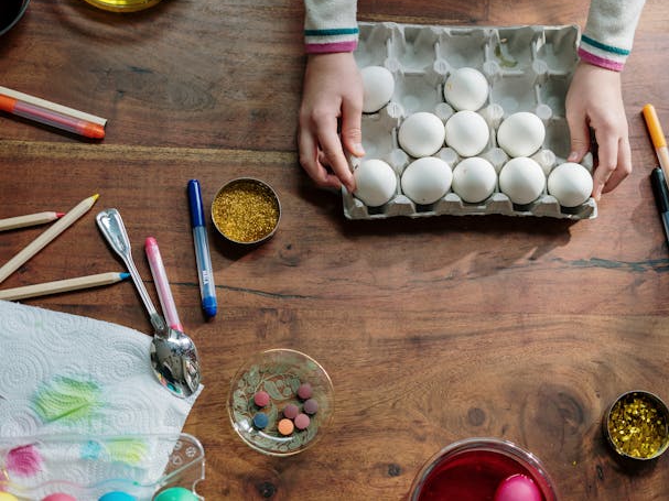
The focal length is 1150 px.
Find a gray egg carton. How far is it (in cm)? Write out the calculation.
Position in the image: (511, 91)
Edges: (362, 118), (564, 98)
Size in the image = sqrt((564 - 362)^2 + (118 - 98)^2) = 203 px
True size: about 21.3 cm
Distance = focal length * true size / size in the image = 1150 * 21.3 / 203 = 120.7 cm
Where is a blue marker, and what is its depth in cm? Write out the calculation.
Position in the image: (202, 250)
Edges: (192, 180), (211, 316)
Size in the image = sqrt((211 - 192)^2 + (316 - 180)^2) = 137 px
True size: about 13.5 cm
Distance = focal length * true size / size in the image = 1150 * 13.5 / 137 = 113.3 cm
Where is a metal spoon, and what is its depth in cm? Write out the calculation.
Position in the image: (165, 338)
Edges: (104, 210), (190, 393)
Size in the image = sqrt((190 - 104)^2 + (393 - 210)^2) = 202 px
True size: about 19.2 cm
Distance = focal length * true size / size in the image = 1150 * 19.2 / 202 = 109.3 cm
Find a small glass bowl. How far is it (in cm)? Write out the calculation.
Position in the image: (280, 393)
Edges: (258, 450), (298, 351)
Size in the image = sqrt((298 - 258)^2 + (450 - 351)^2) = 107 px
True size: about 10.3 cm
Distance = focal length * true size / size in the image = 1150 * 10.3 / 107 = 110.7 cm
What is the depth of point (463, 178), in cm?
113.7
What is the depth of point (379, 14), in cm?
121.4
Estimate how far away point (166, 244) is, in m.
1.131
